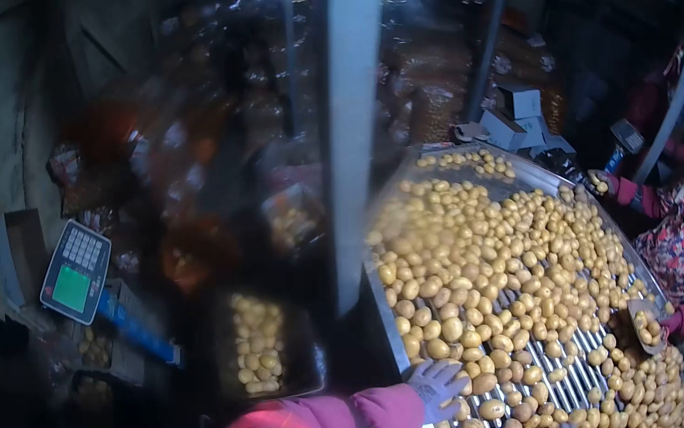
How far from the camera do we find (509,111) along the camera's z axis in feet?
8.242

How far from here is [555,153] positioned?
120.5 cm

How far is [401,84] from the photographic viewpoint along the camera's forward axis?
2.058 m

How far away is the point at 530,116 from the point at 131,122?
3.130 metres

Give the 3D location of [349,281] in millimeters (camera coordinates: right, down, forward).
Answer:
(13, 129, 531)

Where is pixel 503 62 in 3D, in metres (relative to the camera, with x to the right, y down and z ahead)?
(1.629, -1.544, 2.250)

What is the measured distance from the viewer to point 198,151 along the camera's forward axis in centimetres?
192.1

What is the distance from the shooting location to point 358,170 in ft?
1.114

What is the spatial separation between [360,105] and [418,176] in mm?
761

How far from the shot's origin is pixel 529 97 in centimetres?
200.0

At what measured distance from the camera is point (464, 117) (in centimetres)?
241.0

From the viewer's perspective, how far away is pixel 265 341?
0.781 metres

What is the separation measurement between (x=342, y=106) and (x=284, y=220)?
2.806 ft

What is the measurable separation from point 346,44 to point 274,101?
6.737ft

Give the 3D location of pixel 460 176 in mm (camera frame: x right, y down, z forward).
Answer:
(436, -139, 982)

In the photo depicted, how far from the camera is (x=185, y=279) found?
90.3 centimetres

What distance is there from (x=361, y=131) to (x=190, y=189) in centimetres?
177.8

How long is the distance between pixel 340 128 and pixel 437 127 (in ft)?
6.297
